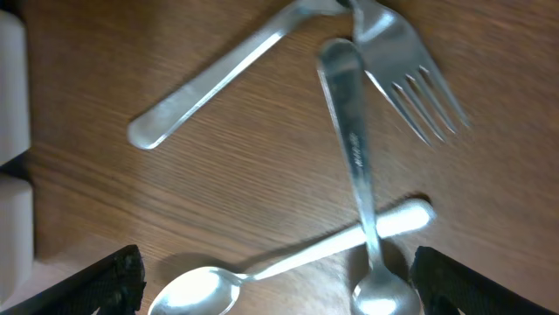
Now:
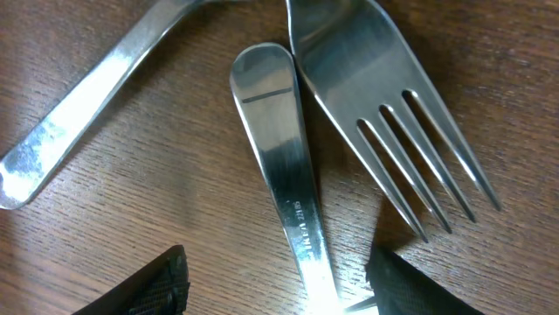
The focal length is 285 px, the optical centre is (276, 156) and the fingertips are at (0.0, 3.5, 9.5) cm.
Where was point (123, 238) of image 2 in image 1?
[225, 170]
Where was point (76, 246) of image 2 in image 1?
[185, 177]
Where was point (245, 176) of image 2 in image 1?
[318, 122]
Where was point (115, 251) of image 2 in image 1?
[216, 180]
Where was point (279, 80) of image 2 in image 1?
[347, 60]
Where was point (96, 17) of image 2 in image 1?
[233, 21]
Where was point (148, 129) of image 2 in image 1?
[256, 91]
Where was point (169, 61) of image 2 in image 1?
[276, 48]
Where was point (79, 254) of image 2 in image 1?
[187, 183]
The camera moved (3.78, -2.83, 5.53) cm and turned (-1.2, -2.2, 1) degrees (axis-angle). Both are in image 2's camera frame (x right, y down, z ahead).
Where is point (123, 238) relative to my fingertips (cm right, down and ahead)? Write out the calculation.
Same point in image 1: (225, 170)
Lens distortion: small
With the camera's turn undone = (225, 170) rotated by (1.2, 2.2, -1) degrees = (236, 165)
Parallax in x = 236 - 123 = 113 px
Pixels from centre = 236 - 276 = -40 px
Depth = (focal length * move right - pixels from centre * move ahead) / parallax = (285 * 3.78 - (-40) * 5.53) / 113 = (1077.3 - (-221.2)) / 113 = 1298.5 / 113 = 11.5 cm
Right of the camera = (x - centre x) * depth / focal length = (123 - 276) * 11.5 / 285 = -6.2 cm
Down from the camera = (y - centre y) * depth / focal length = (238 - 156) * 11.5 / 285 = 3.3 cm
Offset = (right, down, depth) - fingertips = (-6.2, 3.3, 11.5) - (0.0, 3.5, 9.5) = (-6.2, -0.2, 2.0) cm
Would closing now pinch that exact spot? no
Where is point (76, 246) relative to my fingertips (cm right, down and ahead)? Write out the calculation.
Same point in image 1: (185, 177)
Lens distortion: small
With the camera's turn undone = (185, 177) rotated by (1.2, 2.2, -1) degrees = (197, 172)
Parallax in x = 197 - 76 = 121 px
Pixels from centre = 197 - 276 = -79 px
Depth = (focal length * move right - pixels from centre * move ahead) / parallax = (285 * 3.78 - (-79) * 5.53) / 121 = (1077.3 - (-436.87)) / 121 = 1514.17 / 121 = 12.5 cm
Right of the camera: about -8.9 cm
Down from the camera: about 4.0 cm
Offset = (right, down, depth) - fingertips = (-8.9, 4.0, 12.5) - (0.0, 3.5, 9.5) = (-8.9, 0.5, 3.0) cm
Would closing now pinch that exact spot? no
